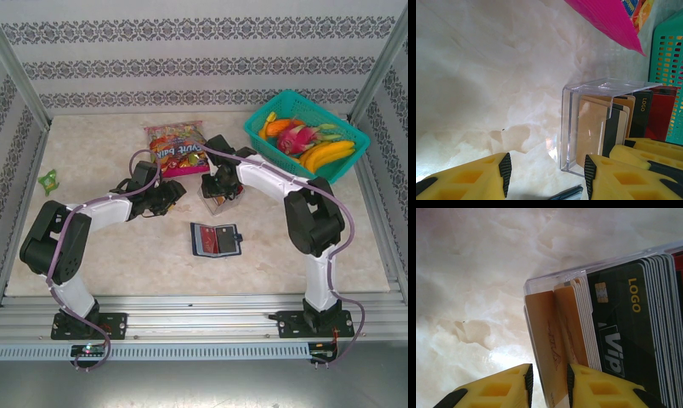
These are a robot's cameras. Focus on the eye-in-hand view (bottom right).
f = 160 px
wrist-cam vertical offset from the gripper's centerline to the credit cards @ (x=616, y=333):
3.0 cm up
the credit cards @ (x=616, y=333) lateral position vs fingertips:
3.0 cm right
